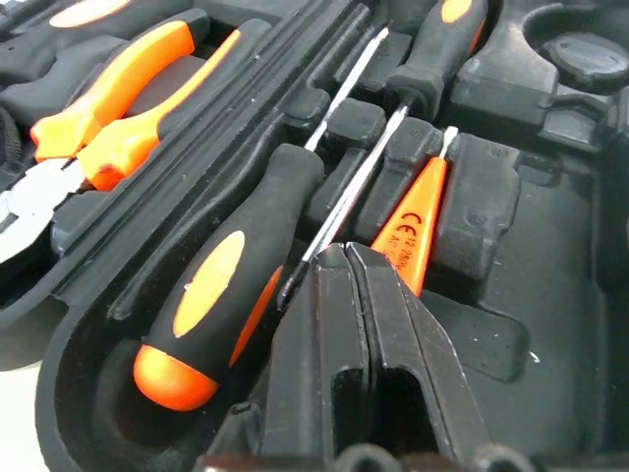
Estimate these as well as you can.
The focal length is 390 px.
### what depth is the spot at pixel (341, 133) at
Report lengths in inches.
It's roughly 5.1 inches from the lens.

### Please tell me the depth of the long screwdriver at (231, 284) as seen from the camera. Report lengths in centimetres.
I'd say 9.6 centimetres.

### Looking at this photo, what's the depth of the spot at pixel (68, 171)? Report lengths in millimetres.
The spot at pixel (68, 171) sits about 119 millimetres away.

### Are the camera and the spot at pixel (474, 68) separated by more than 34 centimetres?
No

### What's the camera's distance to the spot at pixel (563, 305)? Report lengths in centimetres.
I'd estimate 11.1 centimetres.

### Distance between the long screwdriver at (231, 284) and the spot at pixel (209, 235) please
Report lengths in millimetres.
About 24 millimetres.

